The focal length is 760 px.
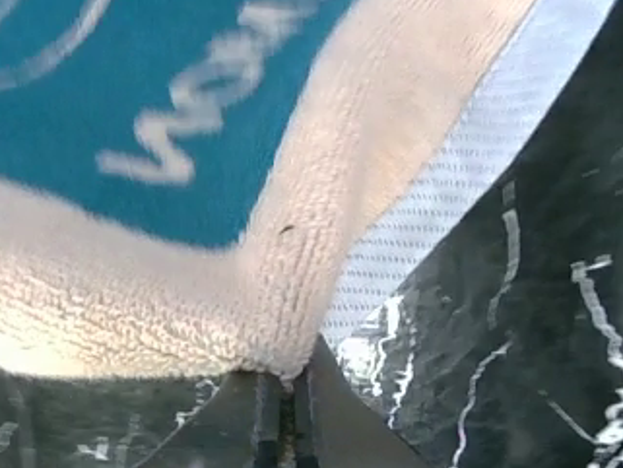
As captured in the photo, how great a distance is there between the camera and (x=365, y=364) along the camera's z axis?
0.936 feet

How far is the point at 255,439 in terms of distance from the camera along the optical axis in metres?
0.091

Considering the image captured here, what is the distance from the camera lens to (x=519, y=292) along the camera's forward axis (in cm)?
27.3

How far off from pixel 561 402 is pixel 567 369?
14 mm

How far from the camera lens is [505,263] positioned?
270 mm

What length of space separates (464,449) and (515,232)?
0.295 feet

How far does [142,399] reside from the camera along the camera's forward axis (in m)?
0.296

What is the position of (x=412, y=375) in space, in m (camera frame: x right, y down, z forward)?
(0.038, 0.053, 0.286)

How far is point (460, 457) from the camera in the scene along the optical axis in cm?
29.6

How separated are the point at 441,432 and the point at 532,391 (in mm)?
38

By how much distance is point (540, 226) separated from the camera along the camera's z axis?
265 millimetres

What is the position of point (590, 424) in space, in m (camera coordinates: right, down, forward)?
(0.106, 0.072, 0.288)

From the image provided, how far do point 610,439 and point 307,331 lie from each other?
0.684ft

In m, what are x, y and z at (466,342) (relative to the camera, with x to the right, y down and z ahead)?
(0.057, 0.040, 0.280)

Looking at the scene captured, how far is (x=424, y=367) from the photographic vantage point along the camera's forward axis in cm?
28.4

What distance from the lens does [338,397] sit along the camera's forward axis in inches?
4.22

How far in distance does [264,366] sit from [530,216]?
0.552 feet
